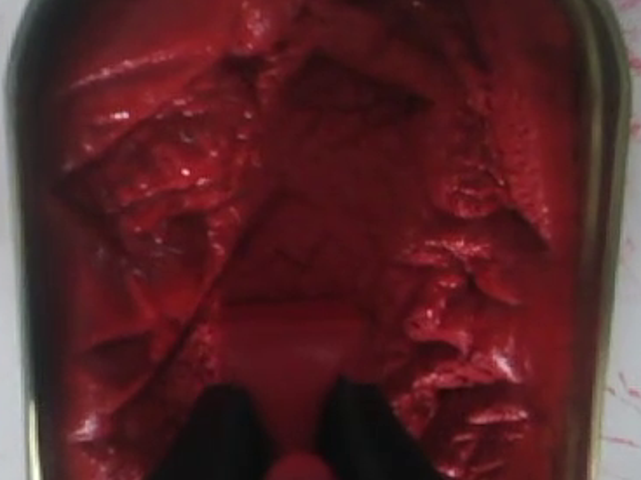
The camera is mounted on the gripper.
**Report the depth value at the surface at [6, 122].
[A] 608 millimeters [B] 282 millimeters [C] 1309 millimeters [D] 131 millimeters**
D

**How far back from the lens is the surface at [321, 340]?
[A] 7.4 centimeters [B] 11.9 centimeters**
B

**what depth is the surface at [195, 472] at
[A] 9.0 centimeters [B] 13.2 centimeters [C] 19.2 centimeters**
A

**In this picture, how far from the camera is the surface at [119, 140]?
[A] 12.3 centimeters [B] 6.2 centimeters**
A

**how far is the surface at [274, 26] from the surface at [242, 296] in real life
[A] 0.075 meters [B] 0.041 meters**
B

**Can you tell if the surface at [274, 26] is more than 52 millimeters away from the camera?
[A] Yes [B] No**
A

